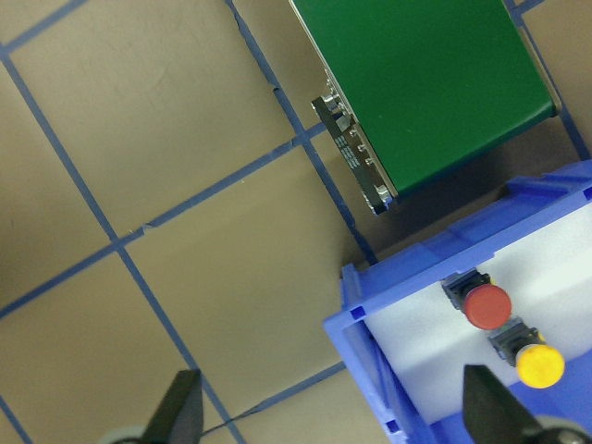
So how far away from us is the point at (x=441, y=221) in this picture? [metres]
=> 0.464 metres, roughly.
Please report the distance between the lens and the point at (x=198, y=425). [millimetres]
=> Close to 141 millimetres.
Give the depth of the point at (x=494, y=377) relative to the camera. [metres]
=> Roughly 0.133 metres.
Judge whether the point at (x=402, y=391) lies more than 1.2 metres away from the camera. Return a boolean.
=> false
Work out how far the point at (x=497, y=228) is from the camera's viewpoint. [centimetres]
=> Approximately 37.2 centimetres.
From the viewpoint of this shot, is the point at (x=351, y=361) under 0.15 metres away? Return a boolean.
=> false
